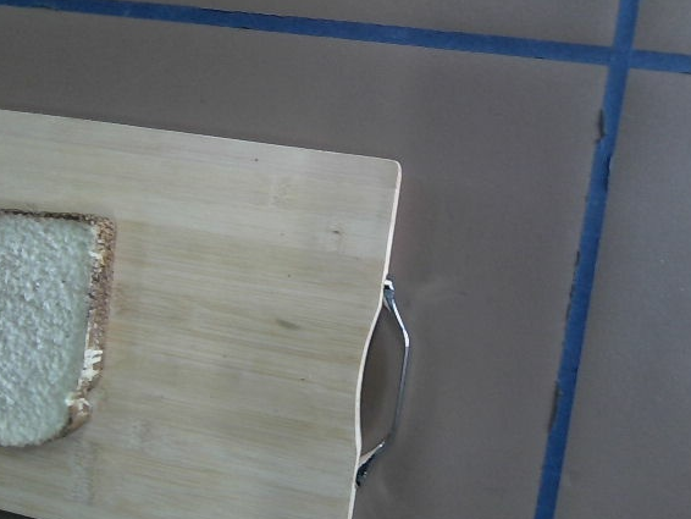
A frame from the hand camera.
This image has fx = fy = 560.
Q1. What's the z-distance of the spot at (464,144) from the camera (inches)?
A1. Approx. 12.6in

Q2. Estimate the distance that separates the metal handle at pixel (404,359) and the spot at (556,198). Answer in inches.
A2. Approx. 4.9in

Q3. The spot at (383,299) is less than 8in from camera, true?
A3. No

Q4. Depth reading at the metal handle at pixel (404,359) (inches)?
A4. Approx. 12.7in

